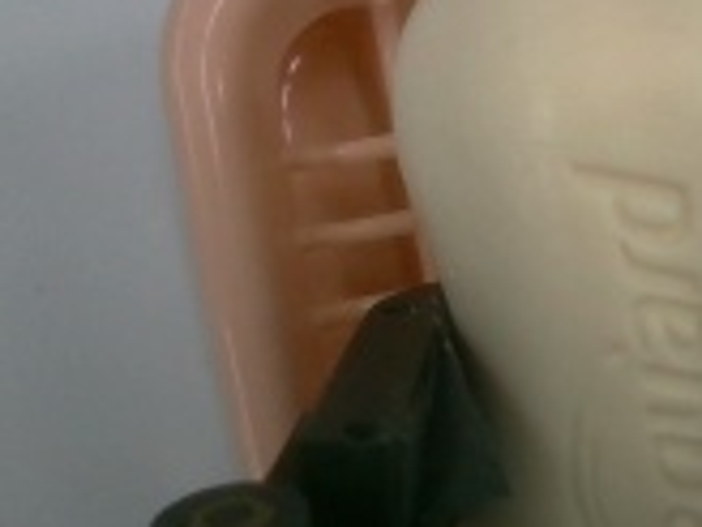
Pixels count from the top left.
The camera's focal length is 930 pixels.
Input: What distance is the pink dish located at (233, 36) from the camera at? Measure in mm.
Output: about 108 mm
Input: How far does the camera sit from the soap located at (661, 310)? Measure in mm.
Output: about 73 mm
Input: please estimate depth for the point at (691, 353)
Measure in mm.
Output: about 73 mm
